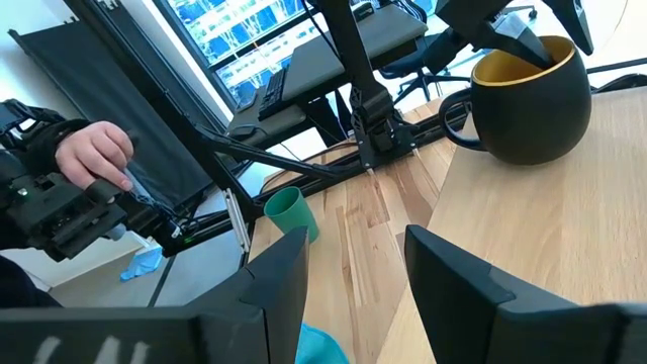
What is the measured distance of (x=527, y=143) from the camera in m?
0.31

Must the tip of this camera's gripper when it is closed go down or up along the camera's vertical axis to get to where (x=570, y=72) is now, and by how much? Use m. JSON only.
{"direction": "up", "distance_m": 0.114}

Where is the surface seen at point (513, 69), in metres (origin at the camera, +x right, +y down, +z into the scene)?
(0.193, -0.120, 0.344)

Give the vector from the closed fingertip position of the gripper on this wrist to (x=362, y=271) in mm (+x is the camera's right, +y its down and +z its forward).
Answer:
(43, 127, 432)

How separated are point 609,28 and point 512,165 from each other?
9.283ft

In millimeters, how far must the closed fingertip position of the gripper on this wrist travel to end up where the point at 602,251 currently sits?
252

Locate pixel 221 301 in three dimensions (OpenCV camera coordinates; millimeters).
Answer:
(-19, 21, 58)

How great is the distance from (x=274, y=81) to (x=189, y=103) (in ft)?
7.68

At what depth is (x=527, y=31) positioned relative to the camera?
0.32m

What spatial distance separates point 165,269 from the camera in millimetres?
2599

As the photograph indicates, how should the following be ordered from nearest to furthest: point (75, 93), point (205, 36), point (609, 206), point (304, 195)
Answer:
point (609, 206) → point (304, 195) → point (75, 93) → point (205, 36)

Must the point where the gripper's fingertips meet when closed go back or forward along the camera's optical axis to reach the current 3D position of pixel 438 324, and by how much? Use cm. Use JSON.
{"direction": "back", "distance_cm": 2.8}

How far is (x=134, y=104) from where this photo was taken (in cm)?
287.7

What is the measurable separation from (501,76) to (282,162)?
49.9 cm

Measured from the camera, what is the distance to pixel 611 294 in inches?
9.08

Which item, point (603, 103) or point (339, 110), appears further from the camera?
point (339, 110)

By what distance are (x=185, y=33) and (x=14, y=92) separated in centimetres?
159.3

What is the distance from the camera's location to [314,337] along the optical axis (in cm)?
45.2

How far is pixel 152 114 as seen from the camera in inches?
115.78

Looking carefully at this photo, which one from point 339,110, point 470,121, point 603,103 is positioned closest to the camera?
point 603,103

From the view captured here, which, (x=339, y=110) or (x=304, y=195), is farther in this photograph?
(x=339, y=110)

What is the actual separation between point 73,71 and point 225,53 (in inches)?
56.95

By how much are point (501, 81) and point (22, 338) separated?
1.326 ft

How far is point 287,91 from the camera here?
1.05 meters

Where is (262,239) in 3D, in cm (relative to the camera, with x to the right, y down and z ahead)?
(-15.3, 12.7, 74.1)

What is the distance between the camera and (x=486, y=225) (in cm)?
32.2

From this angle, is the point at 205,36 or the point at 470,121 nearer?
the point at 470,121
